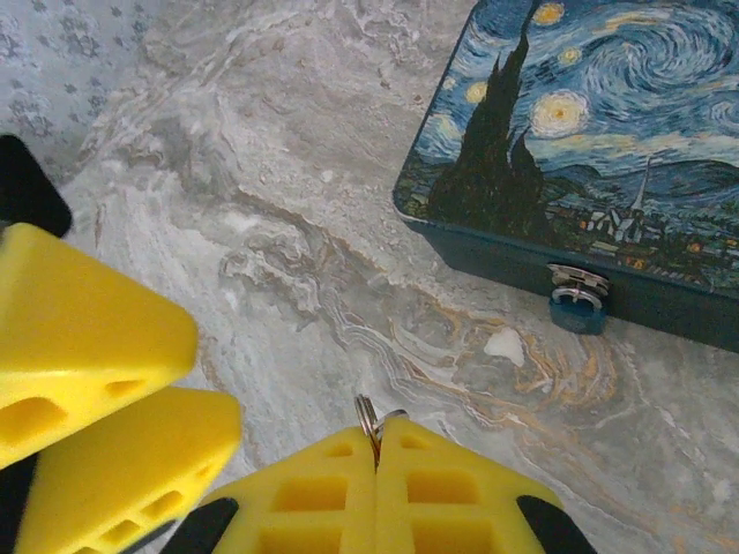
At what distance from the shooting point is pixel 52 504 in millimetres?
70

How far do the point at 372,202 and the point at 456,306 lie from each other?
0.097m

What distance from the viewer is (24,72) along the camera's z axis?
0.505 meters

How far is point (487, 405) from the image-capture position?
23.4cm

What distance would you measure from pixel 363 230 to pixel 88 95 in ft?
1.575

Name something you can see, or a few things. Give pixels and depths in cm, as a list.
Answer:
- box (601, 139): 17.7 cm
- padlock (576, 309): 20.4 cm

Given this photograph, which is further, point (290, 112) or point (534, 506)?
point (290, 112)

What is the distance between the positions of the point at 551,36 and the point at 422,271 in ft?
0.453

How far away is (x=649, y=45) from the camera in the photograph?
7.12 inches

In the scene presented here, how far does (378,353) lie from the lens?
0.887 feet

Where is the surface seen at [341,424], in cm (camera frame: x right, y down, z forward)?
(-1.8, 8.7, 26.6)

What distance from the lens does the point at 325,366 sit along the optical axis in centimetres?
28.3

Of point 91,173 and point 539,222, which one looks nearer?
point 539,222

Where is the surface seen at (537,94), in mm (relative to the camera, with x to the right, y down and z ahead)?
(72, -80, 196)

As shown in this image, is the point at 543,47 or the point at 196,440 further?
the point at 543,47

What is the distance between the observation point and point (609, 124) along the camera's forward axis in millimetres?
178

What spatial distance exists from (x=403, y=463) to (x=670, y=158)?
15.6 cm

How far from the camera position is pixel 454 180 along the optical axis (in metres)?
0.201
